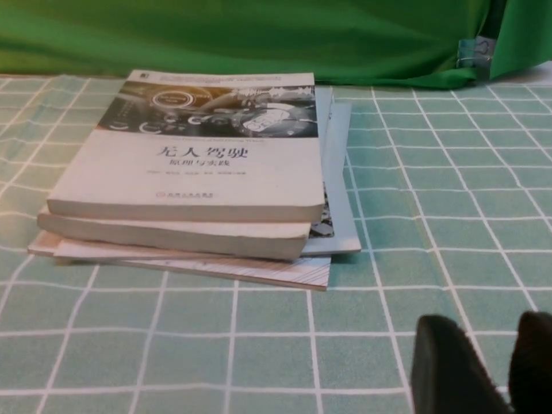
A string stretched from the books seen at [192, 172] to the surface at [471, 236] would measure 19.9 cm.
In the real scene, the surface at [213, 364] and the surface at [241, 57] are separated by 41.4 cm, point to point.
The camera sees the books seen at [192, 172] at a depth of 36.6 cm.
